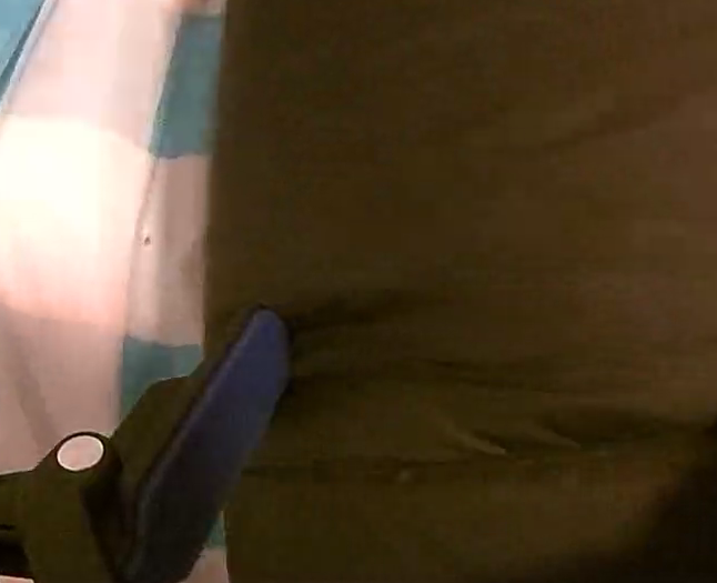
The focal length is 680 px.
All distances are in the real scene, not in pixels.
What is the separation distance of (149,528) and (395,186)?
67 mm

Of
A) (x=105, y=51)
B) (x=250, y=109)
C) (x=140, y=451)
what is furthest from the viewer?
(x=105, y=51)

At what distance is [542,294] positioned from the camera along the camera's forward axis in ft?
0.332

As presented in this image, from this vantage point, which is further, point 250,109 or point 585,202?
point 250,109

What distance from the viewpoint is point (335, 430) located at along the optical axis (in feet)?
0.373

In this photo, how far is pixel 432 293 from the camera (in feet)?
0.351

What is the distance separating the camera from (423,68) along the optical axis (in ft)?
0.377

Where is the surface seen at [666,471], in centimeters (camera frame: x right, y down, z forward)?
(4.6, 3.0, 9.8)

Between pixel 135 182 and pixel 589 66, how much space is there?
0.477 feet

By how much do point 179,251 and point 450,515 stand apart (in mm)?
128

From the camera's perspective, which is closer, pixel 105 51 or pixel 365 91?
pixel 365 91

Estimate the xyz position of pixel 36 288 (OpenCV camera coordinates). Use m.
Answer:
(-0.095, 0.004, 0.186)

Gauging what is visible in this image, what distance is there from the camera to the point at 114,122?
0.671ft

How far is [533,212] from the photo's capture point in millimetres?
104

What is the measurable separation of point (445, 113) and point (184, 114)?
126 millimetres

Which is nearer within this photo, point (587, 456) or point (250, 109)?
point (587, 456)

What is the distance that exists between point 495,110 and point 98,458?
82 millimetres

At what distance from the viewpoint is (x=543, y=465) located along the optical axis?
102mm

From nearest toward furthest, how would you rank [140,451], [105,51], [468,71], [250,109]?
1. [140,451]
2. [468,71]
3. [250,109]
4. [105,51]

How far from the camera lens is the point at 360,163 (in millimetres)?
117

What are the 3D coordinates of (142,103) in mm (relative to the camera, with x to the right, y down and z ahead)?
(-72, -56, 209)

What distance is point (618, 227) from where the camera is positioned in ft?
0.331

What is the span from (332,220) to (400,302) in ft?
0.064
